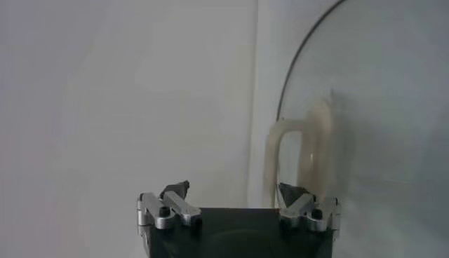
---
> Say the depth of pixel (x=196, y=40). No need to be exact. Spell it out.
forty-three centimetres
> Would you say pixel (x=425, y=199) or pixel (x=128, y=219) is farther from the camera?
pixel (x=128, y=219)
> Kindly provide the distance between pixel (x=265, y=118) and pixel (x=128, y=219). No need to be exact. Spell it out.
thirty-six centimetres
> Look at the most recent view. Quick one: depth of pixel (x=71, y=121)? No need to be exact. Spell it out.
forty-three centimetres
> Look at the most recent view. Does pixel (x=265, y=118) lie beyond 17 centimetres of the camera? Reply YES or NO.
YES
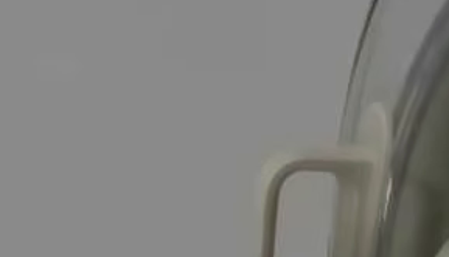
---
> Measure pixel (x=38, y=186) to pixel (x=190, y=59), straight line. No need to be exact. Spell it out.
nineteen centimetres
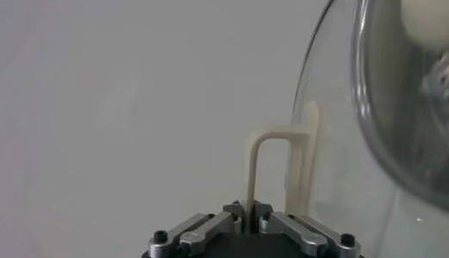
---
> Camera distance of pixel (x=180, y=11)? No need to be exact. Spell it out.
forty-five centimetres
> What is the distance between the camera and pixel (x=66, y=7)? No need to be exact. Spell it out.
forty-six centimetres
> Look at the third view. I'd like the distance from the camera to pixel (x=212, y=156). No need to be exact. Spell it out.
fifty-three centimetres
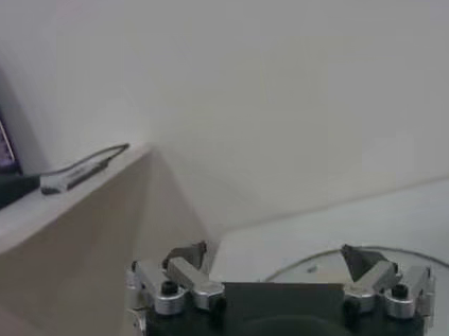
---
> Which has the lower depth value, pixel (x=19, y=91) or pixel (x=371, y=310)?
pixel (x=371, y=310)
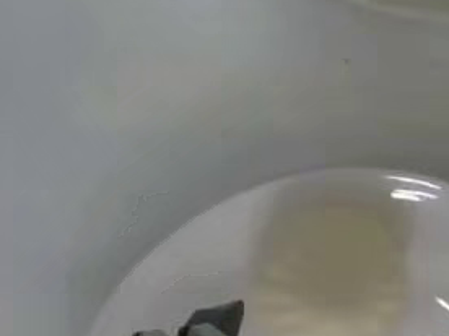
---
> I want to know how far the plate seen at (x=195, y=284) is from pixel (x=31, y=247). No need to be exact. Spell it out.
ten centimetres
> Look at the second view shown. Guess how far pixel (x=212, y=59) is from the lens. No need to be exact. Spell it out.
forty-nine centimetres
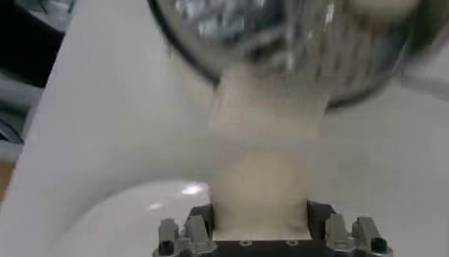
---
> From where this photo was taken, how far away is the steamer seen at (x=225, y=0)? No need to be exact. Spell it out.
thirty-two centimetres
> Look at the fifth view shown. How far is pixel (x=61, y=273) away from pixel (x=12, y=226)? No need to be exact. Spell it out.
four centimetres
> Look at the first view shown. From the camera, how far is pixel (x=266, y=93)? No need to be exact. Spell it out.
thirty-eight centimetres
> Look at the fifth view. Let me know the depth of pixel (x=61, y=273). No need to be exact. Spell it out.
thirty-one centimetres
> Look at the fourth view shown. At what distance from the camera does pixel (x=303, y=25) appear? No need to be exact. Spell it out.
fifty-two centimetres
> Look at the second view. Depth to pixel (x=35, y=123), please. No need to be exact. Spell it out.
forty-nine centimetres
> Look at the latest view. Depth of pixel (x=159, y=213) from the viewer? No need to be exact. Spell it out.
forty centimetres
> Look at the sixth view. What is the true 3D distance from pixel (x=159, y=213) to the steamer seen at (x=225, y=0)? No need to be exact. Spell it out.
twenty-six centimetres
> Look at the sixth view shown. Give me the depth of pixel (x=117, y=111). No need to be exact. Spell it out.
forty-four centimetres
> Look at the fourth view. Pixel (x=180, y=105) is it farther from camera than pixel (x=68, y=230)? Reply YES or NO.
NO
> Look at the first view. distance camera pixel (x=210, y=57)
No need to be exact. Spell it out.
forty-four centimetres
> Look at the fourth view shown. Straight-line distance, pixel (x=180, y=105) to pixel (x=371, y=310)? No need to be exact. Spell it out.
fifty centimetres
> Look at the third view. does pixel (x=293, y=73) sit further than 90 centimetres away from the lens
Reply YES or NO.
NO
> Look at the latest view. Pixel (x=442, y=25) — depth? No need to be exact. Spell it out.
twenty-six centimetres
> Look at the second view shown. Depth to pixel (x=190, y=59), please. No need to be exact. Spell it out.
forty-nine centimetres
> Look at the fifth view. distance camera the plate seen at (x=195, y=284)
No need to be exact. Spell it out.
twenty-eight centimetres
